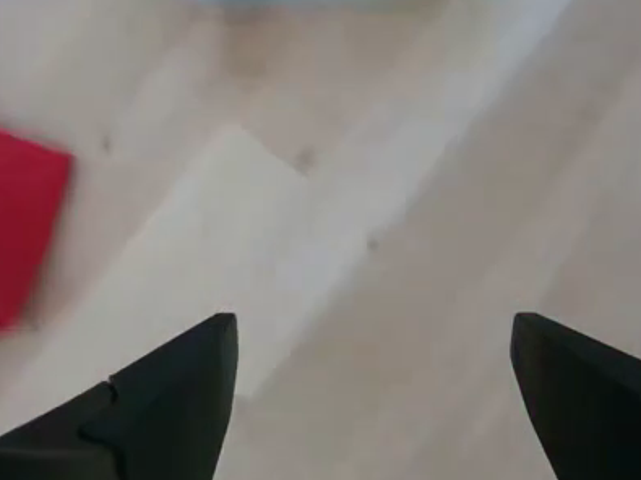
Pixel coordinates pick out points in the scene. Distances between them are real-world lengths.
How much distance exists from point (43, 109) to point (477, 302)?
0.765ft

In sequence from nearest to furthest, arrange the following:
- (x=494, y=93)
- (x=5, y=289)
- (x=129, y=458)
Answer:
(x=129, y=458)
(x=5, y=289)
(x=494, y=93)

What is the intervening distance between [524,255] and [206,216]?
0.15m

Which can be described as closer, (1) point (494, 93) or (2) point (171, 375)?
(2) point (171, 375)

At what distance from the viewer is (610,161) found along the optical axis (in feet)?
0.81

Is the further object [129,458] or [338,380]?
[338,380]

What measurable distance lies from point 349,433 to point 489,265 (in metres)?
0.10

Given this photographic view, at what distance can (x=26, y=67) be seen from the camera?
269 mm

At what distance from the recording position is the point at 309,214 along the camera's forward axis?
251 mm

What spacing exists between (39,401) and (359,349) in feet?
0.50

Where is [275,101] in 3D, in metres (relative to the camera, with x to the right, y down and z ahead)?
(-0.022, -0.068, 0.259)

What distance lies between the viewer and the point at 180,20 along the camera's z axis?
0.878 ft

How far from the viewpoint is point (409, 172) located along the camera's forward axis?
252 mm

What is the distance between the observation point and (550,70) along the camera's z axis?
0.25 meters

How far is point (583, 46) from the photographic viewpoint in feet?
0.84

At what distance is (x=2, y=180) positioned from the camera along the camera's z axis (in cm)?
23.6

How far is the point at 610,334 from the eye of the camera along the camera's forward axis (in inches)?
9.33

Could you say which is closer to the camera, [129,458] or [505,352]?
[129,458]

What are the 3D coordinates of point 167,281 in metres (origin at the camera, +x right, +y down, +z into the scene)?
(-0.072, 0.020, 0.251)

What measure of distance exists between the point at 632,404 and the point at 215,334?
66 millimetres

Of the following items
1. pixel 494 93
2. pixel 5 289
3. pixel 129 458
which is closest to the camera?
pixel 129 458

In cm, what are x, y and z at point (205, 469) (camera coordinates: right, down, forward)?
(-1.9, 3.8, 8.7)

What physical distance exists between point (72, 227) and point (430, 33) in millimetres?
200
